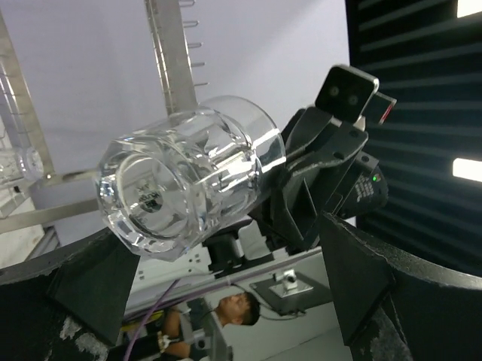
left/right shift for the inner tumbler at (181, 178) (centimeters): 1.4 left
